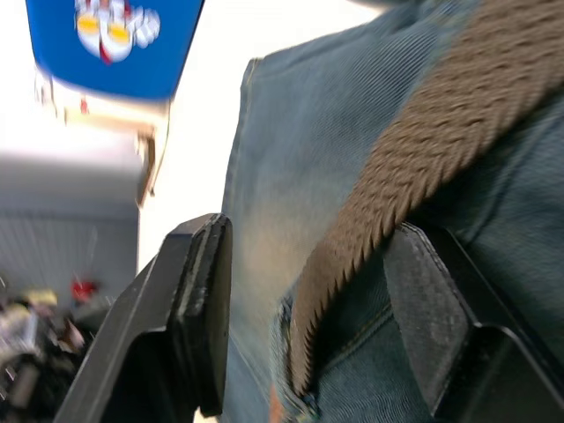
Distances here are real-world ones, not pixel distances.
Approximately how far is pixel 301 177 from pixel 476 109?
0.396 ft

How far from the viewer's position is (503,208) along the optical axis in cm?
7.4

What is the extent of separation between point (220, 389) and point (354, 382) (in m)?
0.053

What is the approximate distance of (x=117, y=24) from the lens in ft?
1.533

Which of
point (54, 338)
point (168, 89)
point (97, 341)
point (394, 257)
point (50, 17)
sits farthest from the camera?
point (168, 89)

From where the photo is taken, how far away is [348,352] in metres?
0.108

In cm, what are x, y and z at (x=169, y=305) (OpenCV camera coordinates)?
(-1.9, 1.6, 5.8)

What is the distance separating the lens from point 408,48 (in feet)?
0.370

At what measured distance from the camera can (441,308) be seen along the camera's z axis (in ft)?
0.211

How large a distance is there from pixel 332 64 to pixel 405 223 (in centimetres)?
11.3

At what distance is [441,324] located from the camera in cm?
6.4

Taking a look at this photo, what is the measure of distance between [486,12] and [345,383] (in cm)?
10.6

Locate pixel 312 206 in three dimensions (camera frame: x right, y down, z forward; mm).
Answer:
(15, -1, 177)

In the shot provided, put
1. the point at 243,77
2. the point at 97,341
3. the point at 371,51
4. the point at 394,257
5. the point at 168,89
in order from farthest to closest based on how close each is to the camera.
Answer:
1. the point at 168,89
2. the point at 243,77
3. the point at 371,51
4. the point at 394,257
5. the point at 97,341

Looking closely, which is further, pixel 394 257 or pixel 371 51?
pixel 371 51

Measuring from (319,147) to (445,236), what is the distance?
104 millimetres

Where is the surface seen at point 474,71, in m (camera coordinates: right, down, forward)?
(0.043, -0.031, 0.077)

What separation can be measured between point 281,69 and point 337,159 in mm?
103

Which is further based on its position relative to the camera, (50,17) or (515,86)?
(50,17)

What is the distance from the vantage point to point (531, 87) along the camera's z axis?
69 millimetres

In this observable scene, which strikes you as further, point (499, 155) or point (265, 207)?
point (265, 207)

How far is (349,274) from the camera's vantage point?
0.318 feet

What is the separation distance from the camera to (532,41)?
0.225 ft
